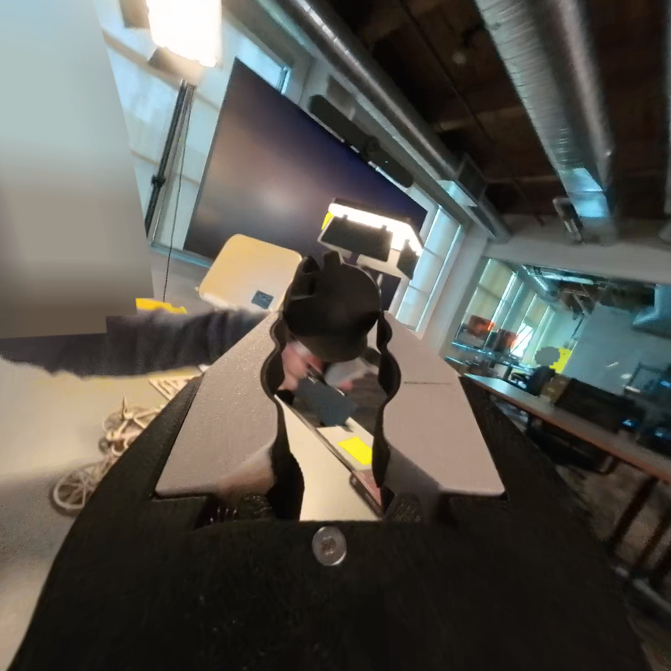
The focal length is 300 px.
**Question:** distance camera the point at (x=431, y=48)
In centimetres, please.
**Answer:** 238.9 cm

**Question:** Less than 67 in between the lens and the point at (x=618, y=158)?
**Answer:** no

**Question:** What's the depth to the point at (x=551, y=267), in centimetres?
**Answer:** 447.6 cm

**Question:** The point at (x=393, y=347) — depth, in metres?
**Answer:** 0.107 m

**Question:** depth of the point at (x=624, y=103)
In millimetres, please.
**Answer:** 2553 mm

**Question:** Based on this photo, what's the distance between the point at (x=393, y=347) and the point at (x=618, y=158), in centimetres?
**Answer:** 442.3 cm

